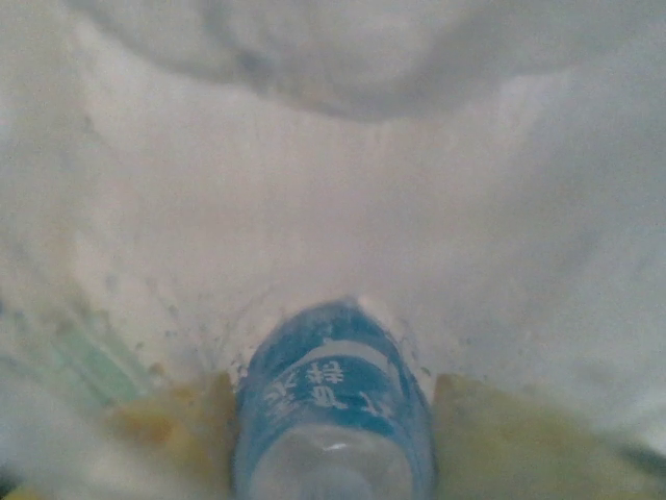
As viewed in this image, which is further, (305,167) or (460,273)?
(305,167)

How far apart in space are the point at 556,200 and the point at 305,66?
166mm

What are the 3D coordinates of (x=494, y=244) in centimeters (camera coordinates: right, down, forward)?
(8.7, -0.3, 21.6)

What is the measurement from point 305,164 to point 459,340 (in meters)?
0.15

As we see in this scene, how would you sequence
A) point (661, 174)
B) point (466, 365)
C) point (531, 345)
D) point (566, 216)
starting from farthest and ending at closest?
point (466, 365) → point (531, 345) → point (566, 216) → point (661, 174)

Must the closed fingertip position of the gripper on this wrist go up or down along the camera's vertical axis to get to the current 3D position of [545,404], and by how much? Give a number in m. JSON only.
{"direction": "down", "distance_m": 0.053}

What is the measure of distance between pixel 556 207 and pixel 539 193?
0.033 feet

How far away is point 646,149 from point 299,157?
191mm

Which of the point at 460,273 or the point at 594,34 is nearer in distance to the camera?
the point at 594,34

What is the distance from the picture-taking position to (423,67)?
0.691ft

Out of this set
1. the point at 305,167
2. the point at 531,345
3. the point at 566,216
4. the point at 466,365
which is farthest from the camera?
the point at 305,167

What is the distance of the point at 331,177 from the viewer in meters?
0.27

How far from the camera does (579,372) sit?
0.21 m

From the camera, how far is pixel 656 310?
180 millimetres

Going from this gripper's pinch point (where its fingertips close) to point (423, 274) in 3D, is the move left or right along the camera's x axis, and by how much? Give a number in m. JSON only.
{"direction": "right", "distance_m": 0.055}

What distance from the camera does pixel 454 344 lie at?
0.25m

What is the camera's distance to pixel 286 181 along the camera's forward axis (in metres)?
0.29

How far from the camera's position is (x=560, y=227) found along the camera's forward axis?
7.64 inches

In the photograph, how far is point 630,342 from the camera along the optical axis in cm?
19.1

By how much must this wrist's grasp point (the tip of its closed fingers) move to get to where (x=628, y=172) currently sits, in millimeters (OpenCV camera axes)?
(125, -67, 78)

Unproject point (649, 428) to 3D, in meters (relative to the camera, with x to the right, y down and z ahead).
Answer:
(0.155, 0.087, 0.197)

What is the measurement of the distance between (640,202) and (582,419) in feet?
0.39

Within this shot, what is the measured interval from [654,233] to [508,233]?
0.196ft

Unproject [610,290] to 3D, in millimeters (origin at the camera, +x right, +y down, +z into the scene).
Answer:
(130, 19, 189)

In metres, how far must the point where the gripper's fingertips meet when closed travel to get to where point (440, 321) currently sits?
0.17

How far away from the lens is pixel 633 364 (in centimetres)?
19.3

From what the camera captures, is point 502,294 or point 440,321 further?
point 440,321
